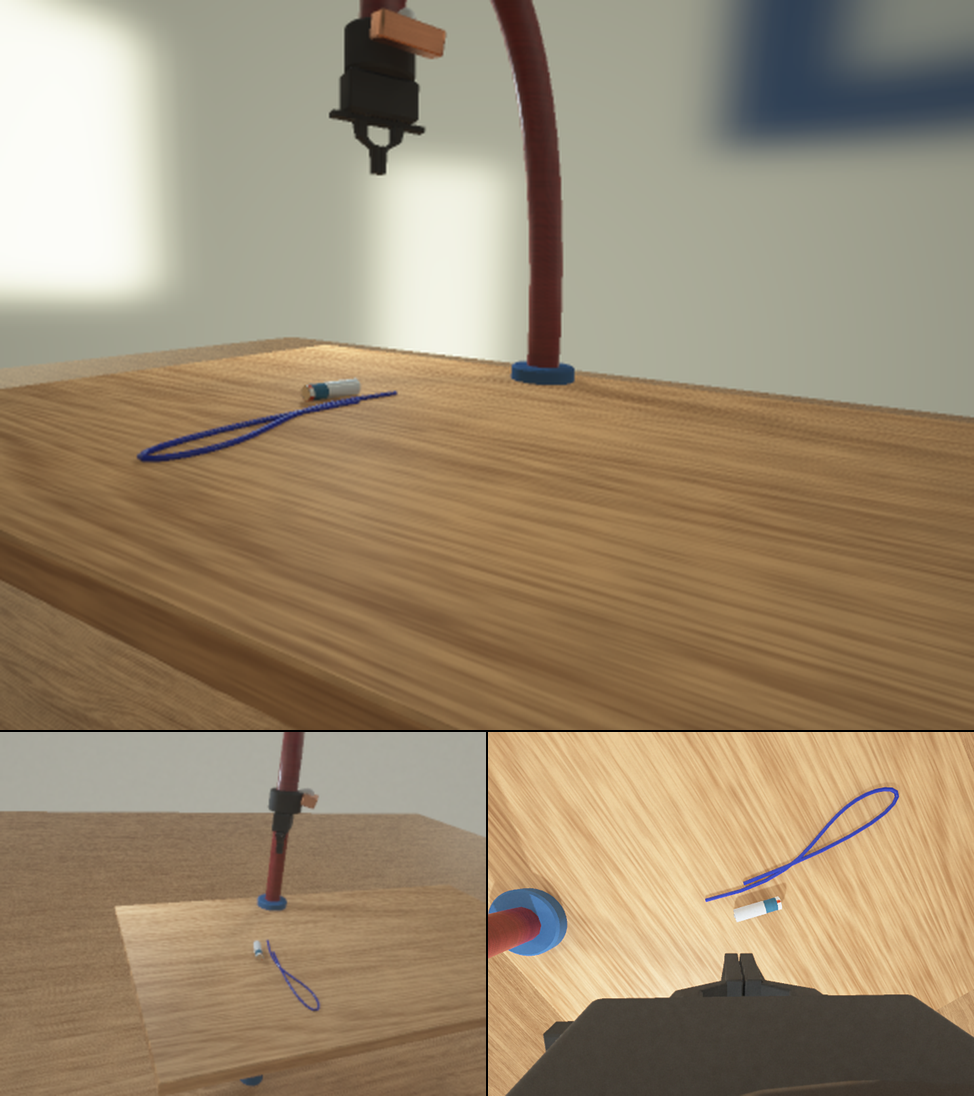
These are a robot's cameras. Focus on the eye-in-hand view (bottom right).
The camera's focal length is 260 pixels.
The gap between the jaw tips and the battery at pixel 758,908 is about 23.1 cm.
